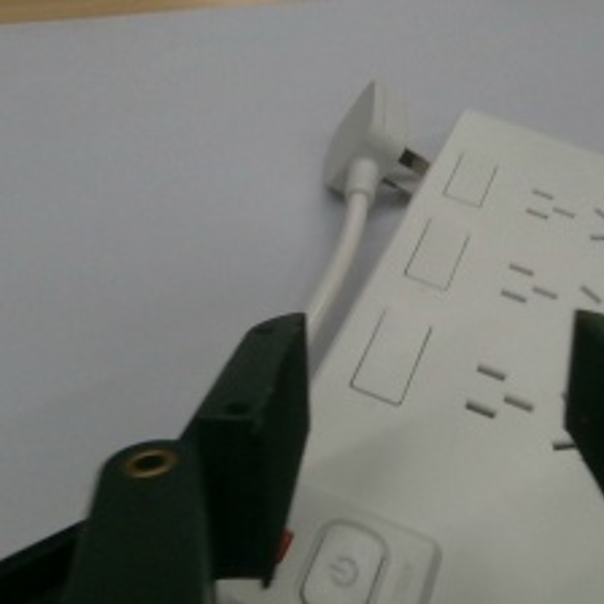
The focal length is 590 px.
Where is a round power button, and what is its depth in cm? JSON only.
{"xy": [341, 583], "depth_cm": 11.6}
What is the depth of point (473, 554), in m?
0.13
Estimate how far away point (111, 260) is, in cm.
19.5
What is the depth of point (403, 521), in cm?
12.8
